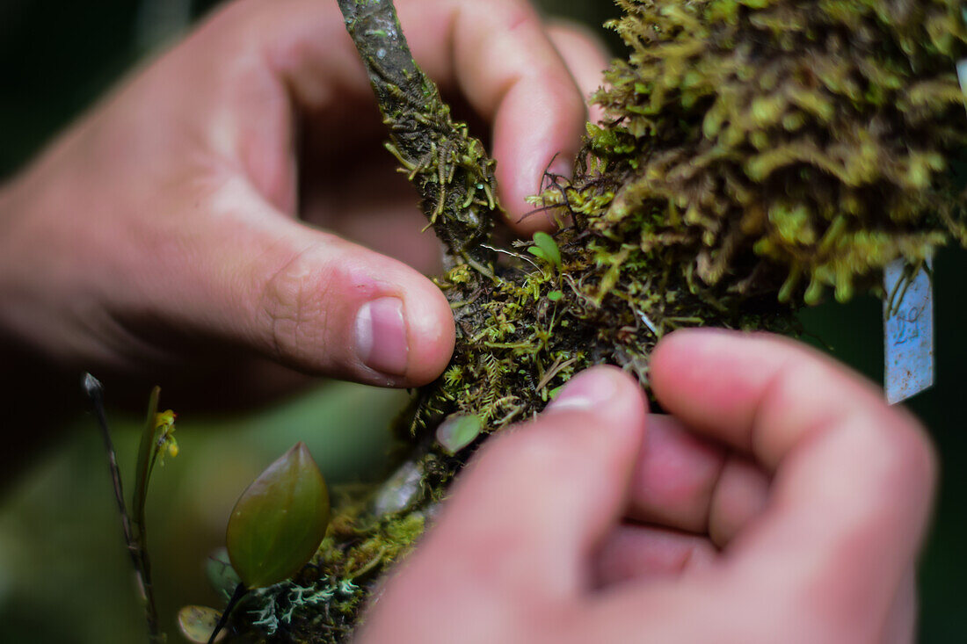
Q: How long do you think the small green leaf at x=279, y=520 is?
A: That's around 2.8 cm.
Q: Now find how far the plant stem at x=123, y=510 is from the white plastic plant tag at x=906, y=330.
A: 15.7 cm or so.
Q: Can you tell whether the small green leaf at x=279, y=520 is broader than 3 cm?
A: no
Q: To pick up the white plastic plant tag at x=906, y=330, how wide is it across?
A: About 0.9 cm across.
